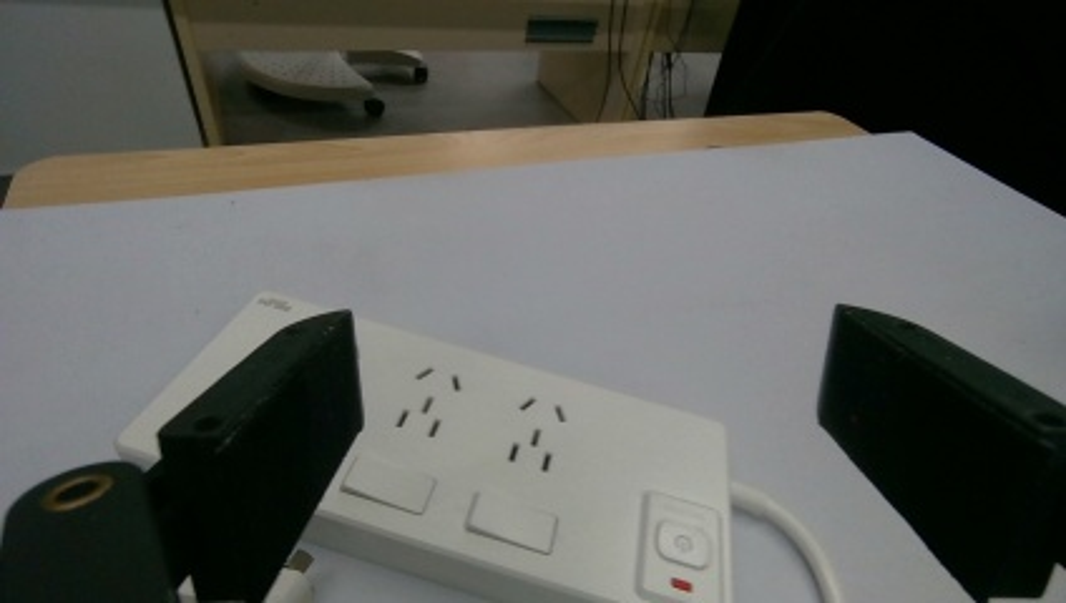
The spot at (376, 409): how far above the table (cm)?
2.6

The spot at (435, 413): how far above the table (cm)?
2.5

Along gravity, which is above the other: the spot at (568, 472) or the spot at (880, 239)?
spot at (568, 472)

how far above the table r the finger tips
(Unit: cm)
12.3

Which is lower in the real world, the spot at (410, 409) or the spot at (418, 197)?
spot at (418, 197)

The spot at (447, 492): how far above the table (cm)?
2.6

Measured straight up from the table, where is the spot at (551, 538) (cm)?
2.6

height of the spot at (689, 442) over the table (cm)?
2.4

